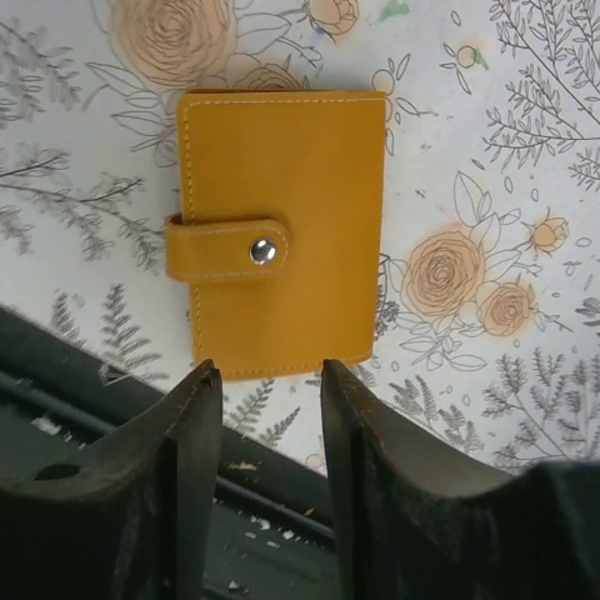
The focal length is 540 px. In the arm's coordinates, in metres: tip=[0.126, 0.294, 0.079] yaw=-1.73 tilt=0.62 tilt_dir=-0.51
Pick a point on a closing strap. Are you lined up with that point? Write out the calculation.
Closing strap: pixel (230, 250)
Spot straight below the gripper: (238, 314)
Gap right in the image ≈ -0.003 m
Gap up in the image ≈ 0.025 m
Image right, in the arm's axes = (cos(yaw), sin(yaw)) = (cos(-1.73), sin(-1.73)) = (-0.159, -0.987)
Image up, in the arm's axes = (-sin(yaw), cos(yaw)) = (0.987, -0.159)
Move = gap right * image right + gap up * image up = -0.003 * (-0.159, -0.987) + 0.025 * (0.987, -0.159) = (0.025, -0.001) m
Goal = tip + move = (0.126, 0.294) + (0.025, -0.001) = (0.151, 0.293) m
Length of the move = sqrt(0.025^2 + (-0.001)^2) = 0.025 m
Lined up (within 0.02 m)? 0.025 >= 0.02, so no
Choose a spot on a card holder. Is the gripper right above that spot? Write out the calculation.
Card holder: pixel (274, 228)
Spot straight below the gripper: (238, 314)
Gap right in the image ≈ 0.013 m
Gap up in the image ≈ 0.032 m
Image right, in the arm's axes = (cos(yaw), sin(yaw)) = (cos(-1.73), sin(-1.73)) = (-0.159, -0.987)
Image up, in the arm's axes = (-sin(yaw), cos(yaw)) = (0.987, -0.159)
Move = gap right * image right + gap up * image up = 0.013 * (-0.159, -0.987) + 0.032 * (0.987, -0.159) = (0.030, -0.018) m
Goal = tip + move = (0.126, 0.294) + (0.030, -0.018) = (0.156, 0.276) m
Length of the move = sqrt(0.030^2 + (-0.018)^2) = 0.035 m
Lined up (within 0.02 m)? 0.035 >= 0.02, so no
